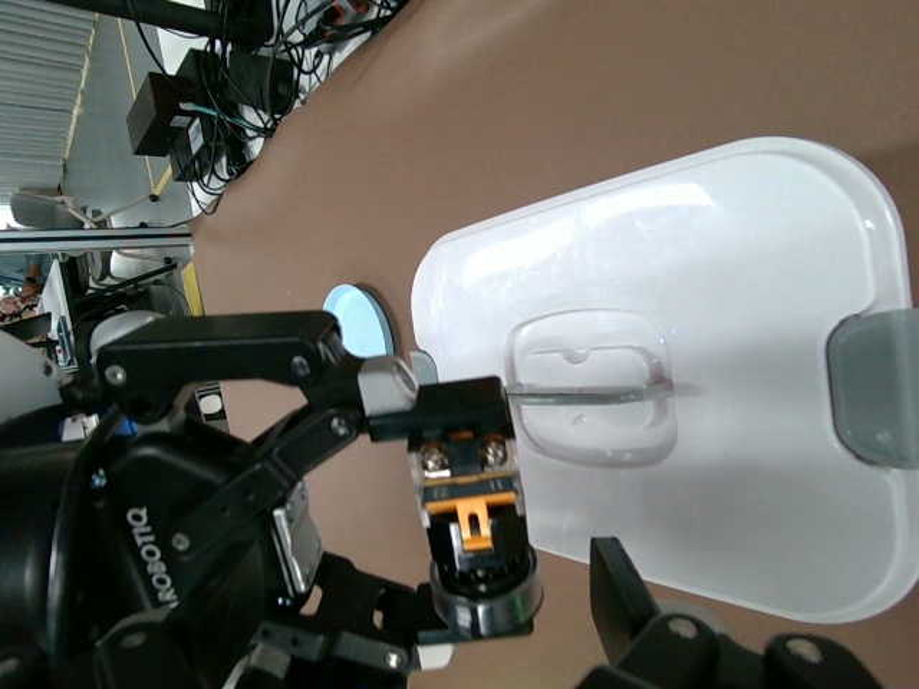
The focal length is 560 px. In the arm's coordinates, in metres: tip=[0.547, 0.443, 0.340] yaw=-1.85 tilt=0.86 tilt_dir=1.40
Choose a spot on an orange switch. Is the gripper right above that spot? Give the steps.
Orange switch: at (474, 505)
Going straight down, the gripper lands at: (430, 546)
Gap right in the picture ≈ 0.016 m
Gap up in the picture ≈ 0.018 m
Picture right, in the arm's axes = (cos(yaw), sin(yaw)) = (cos(-1.85), sin(-1.85)) = (-0.276, -0.961)
Picture up, in the arm's axes = (-sin(yaw), cos(yaw)) = (0.961, -0.276)
Move = gap right × picture right + gap up × picture up = 0.016 × (-0.276, -0.961) + 0.018 × (0.961, -0.276) = (0.013, -0.020) m
Goal = tip + move = (0.547, 0.443) + (0.013, -0.020) = (0.560, 0.423) m
Length of the move = √(0.013² + (-0.020)²) = 0.024 m
Lined up (within 0.02 m)? 0.024 ≥ 0.02, so no
